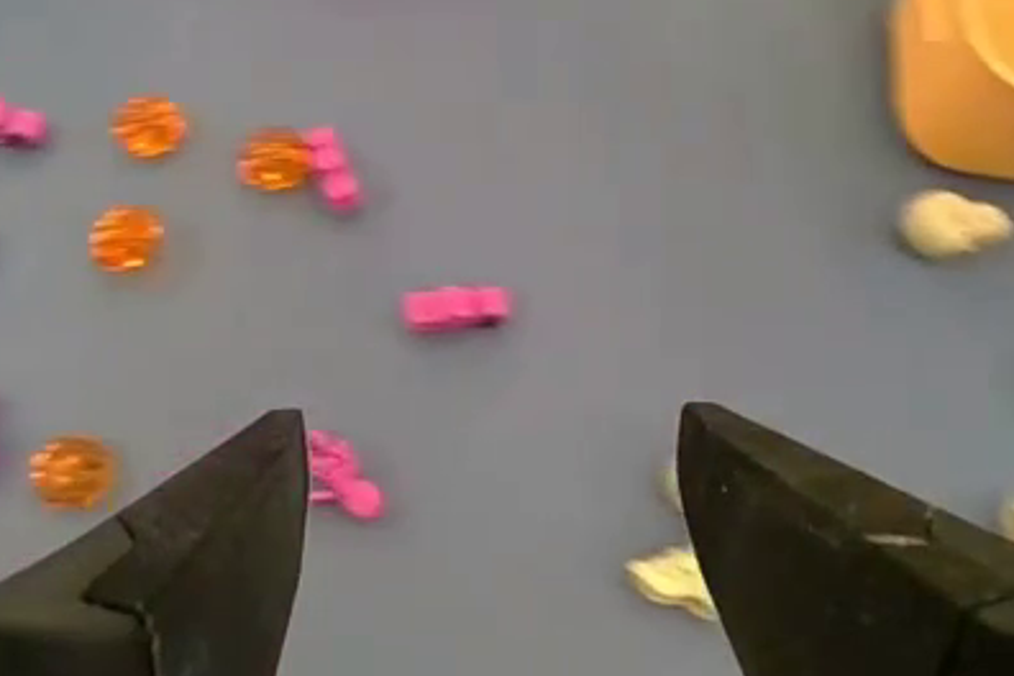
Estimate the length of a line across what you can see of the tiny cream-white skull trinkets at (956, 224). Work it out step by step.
Physical size ≈ 2.2 cm
Edges: (956, 193), (956, 257)
Apparent size = 257 − 193 = 64 px
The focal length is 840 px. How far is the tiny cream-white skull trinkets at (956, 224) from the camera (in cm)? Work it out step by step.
Depth = focal length × physical size ÷ apparent size = 840 × 2.2 ÷ 64 = 28.9 cm
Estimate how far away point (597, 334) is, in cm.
28.4
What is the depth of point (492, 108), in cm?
31.5
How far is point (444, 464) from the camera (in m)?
0.269
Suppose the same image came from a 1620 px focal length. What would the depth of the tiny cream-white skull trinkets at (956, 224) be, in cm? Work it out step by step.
Depth = focal length × physical size ÷ apparent size = 1620 × 2.2 ÷ 64 = 55.7 cm
